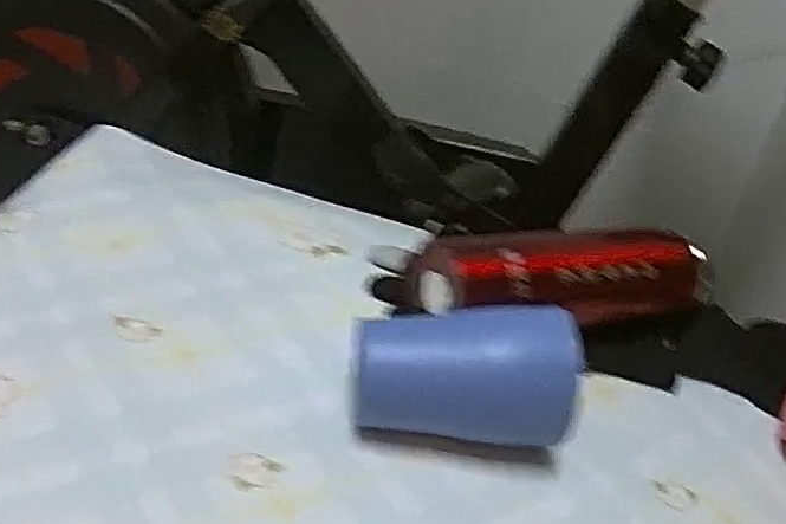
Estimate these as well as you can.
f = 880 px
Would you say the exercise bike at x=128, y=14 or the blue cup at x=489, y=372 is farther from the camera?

exercise bike

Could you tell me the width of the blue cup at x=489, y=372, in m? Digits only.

0.063

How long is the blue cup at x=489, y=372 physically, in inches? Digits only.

4.2

